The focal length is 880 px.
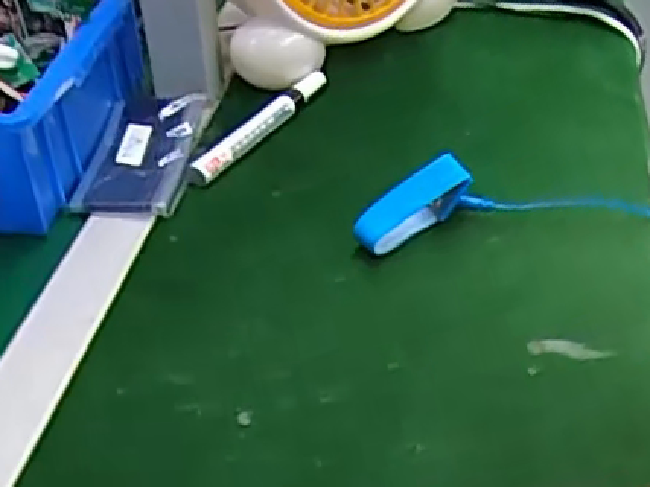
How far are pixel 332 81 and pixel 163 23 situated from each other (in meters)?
0.126

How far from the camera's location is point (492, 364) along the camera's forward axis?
43.0cm

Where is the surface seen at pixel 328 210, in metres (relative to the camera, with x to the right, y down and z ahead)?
(0.002, -0.020, 0.535)

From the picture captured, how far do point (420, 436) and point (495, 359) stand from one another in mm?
64

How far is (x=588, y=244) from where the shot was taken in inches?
19.80

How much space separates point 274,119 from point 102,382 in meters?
0.231

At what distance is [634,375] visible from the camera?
1.394ft

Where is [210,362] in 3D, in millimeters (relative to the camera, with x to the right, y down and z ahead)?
(-56, 58, 430)

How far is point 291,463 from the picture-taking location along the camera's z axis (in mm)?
390

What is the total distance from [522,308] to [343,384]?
107mm

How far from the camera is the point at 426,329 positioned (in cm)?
44.8

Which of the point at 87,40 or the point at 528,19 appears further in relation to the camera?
the point at 528,19

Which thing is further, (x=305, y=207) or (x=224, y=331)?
(x=305, y=207)

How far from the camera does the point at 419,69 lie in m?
0.682

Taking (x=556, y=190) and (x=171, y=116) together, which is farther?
(x=556, y=190)

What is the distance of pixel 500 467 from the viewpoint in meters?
0.378

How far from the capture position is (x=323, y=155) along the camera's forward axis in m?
0.579

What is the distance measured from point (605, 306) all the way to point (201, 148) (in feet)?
0.880

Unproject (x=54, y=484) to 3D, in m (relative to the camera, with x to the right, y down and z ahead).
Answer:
(-0.118, 0.105, 0.386)

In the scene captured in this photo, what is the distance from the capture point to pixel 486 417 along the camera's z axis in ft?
1.310

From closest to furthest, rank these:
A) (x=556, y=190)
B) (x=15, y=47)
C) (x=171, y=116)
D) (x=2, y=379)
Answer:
(x=2, y=379), (x=15, y=47), (x=171, y=116), (x=556, y=190)

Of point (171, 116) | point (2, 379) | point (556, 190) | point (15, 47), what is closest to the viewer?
point (2, 379)

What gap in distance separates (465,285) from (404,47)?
27.8cm
